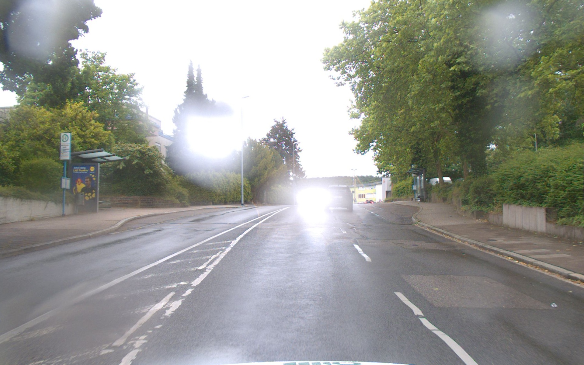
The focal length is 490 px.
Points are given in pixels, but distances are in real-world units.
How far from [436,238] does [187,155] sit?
3393 centimetres

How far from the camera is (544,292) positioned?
730cm

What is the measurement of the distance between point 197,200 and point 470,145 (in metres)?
27.3

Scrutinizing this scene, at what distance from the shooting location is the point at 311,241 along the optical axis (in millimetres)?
13516

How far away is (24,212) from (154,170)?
15342 millimetres

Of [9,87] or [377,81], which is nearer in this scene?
[9,87]

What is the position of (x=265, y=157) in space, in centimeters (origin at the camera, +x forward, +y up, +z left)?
(6440, 278, 410)

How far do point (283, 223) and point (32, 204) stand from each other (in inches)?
388

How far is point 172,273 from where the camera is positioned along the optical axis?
8.46 m

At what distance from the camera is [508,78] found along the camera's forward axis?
60.5 feet

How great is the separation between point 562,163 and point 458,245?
149 inches

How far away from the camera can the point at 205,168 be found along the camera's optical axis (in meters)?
46.5

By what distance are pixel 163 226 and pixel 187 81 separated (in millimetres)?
33693

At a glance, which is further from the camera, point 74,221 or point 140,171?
point 140,171

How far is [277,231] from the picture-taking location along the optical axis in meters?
16.5

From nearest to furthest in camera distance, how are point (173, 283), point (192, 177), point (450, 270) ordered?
point (173, 283) < point (450, 270) < point (192, 177)

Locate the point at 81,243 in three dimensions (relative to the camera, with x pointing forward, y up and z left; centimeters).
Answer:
(1321, -164, 577)

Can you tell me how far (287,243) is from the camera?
1323cm

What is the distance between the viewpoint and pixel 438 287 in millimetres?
7430

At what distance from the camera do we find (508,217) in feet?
54.8

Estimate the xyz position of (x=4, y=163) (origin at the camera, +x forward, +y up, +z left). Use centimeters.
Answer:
(2117, 67, 1260)

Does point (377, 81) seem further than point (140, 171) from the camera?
No

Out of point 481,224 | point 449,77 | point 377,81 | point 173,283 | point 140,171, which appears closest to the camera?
point 173,283
